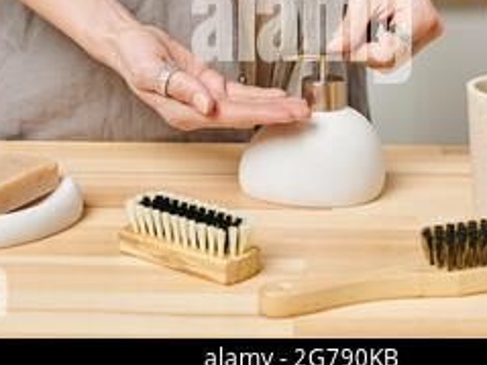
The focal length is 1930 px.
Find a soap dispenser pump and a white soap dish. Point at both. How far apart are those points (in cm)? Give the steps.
Soap dispenser pump: at (316, 153), depth ≈ 142.2 cm
White soap dish: at (3, 225), depth ≈ 134.9 cm
Difference across the image ≈ 22.4 cm
Depth difference = 142.2 - 134.9 = 7.3 cm
Distance = sqrt(difference across the image^2 + depth difference^2) = sqrt(22.4^2 + 7.3^2) = 23.6 cm
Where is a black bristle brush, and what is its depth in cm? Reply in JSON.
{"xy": [449, 259], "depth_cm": 128.6}
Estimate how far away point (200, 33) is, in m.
1.72
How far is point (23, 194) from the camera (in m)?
1.38
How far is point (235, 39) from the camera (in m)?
1.75
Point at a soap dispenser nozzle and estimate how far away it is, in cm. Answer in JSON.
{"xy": [325, 88], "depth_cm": 142.9}
